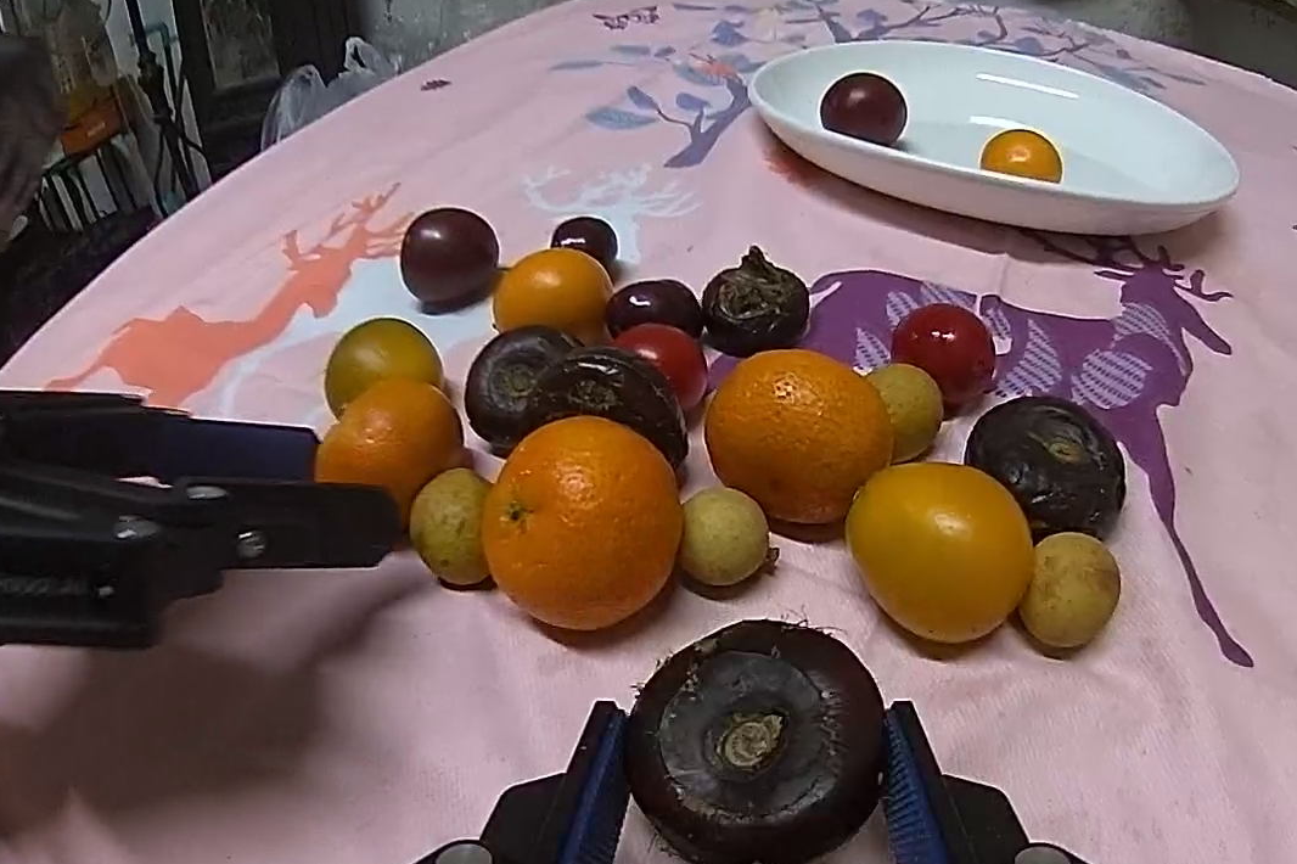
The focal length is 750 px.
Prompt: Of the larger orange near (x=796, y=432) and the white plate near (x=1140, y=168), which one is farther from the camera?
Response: The white plate.

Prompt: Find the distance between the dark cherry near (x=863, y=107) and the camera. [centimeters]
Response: Approx. 30.3 cm.

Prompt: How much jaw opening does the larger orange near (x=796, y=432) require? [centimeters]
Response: Approx. 4.1 cm.

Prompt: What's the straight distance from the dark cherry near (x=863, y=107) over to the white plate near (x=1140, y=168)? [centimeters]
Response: Approx. 16.1 cm.

